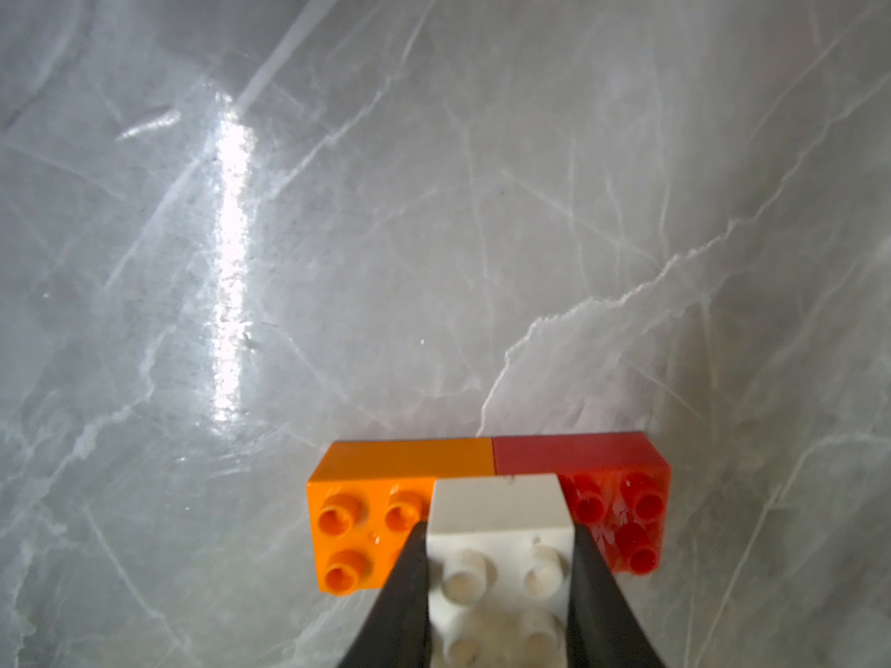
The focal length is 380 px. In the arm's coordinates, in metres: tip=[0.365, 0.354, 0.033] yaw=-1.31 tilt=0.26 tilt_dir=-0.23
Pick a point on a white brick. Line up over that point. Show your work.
White brick: at (501, 502)
Spot straight below the gripper: (504, 545)
Error right in the picture ~ -0.001 m
Error up in the picture ~ 0.014 m
Picture right, in the arm's axes = (cos(yaw), sin(yaw)) = (cos(-1.31), sin(-1.31)) = (0.258, -0.966)
Picture up, in the arm's axes = (-sin(yaw), cos(yaw)) = (0.966, 0.258)
Move = error right * picture right + error up * picture up = -0.001 * (0.258, -0.966) + 0.014 * (0.966, 0.258) = (0.013, 0.005) m
New position = tip + move = (0.365, 0.354) + (0.013, 0.005) = (0.378, 0.359) m
Length of the move = sqrt(0.013**2 + 0.005**2) = 0.014 m
Lined up before moving (within 0.02 m)? 0.014 < 0.02, so yes
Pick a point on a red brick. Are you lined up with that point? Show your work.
Red brick: at (621, 508)
Spot straight below the gripper: (504, 545)
Error right in the picture ~ 0.033 m
Error up in the picture ~ 0.003 m
Picture right, in the arm's axes = (cos(yaw), sin(yaw)) = (cos(-1.31), sin(-1.31)) = (0.258, -0.966)
Picture up, in the arm's axes = (-sin(yaw), cos(yaw)) = (0.966, 0.258)
Move = error right * picture right + error up * picture up = 0.033 * (0.258, -0.966) + 0.003 * (0.966, 0.258) = (0.011, -0.031) m
New position = tip + move = (0.365, 0.354) + (0.011, -0.031) = (0.376, 0.323) m
Length of the move = sqrt(0.011**2 + (-0.031)**2) = 0.033 m
Lined up (within 0.02 m)? 0.033 >= 0.02, so no
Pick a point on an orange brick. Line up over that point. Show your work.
Orange brick: at (369, 519)
Spot straight below the gripper: (504, 545)
Error right in the picture ~ -0.034 m
Error up in the picture ~ 0.004 m
Picture right, in the arm's axes = (cos(yaw), sin(yaw)) = (cos(-1.31), sin(-1.31)) = (0.258, -0.966)
Picture up, in the arm's axes = (-sin(yaw), cos(yaw)) = (0.966, 0.258)
Move = error right * picture right + error up * picture up = -0.034 * (0.258, -0.966) + 0.004 * (0.966, 0.258) = (-0.005, 0.034) m
New position = tip + move = (0.365, 0.354) + (-0.005, 0.034) = (0.360, 0.388) m
Length of the move = sqrt((-0.005)**2 + 0.034**2) = 0.034 m
Lined up before moving (within 0.02 m)? 0.034 >= 0.02, so no
